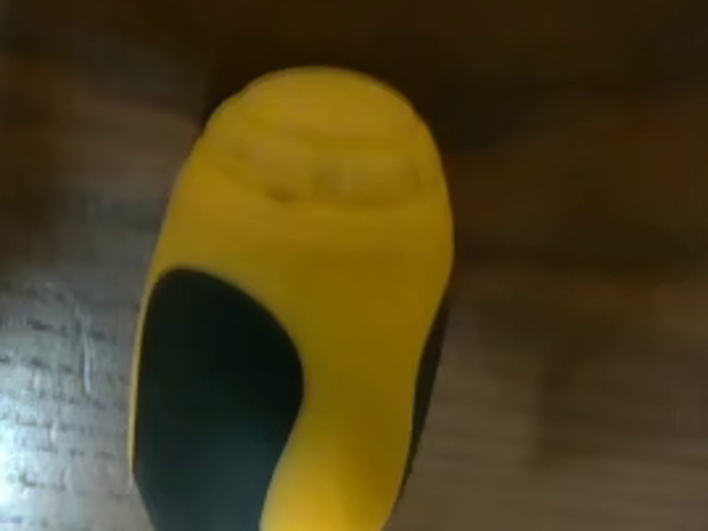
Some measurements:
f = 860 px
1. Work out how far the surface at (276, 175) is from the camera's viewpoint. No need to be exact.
73 mm
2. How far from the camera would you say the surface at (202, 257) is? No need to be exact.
74 mm
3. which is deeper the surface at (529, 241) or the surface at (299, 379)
The surface at (529, 241)
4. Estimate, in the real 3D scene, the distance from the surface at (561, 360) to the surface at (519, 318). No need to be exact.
9 mm
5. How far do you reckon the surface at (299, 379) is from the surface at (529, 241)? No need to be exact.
44 mm
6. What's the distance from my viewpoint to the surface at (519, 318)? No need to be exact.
112 mm
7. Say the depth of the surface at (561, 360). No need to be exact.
116 mm
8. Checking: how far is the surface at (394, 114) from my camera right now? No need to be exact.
77 mm
